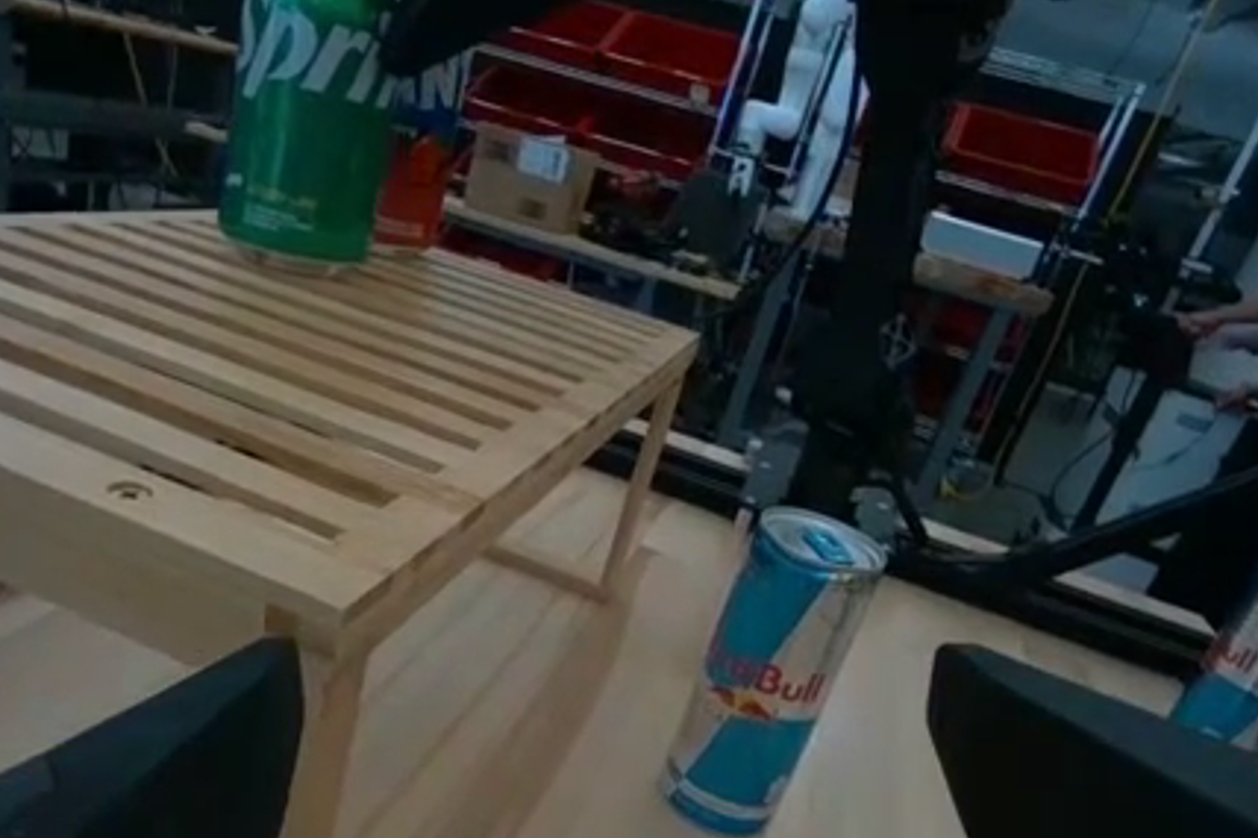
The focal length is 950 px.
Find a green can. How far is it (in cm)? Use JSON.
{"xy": [307, 136], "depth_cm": 37.9}
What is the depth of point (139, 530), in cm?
18.5
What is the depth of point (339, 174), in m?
0.391
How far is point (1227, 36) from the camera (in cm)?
406.9
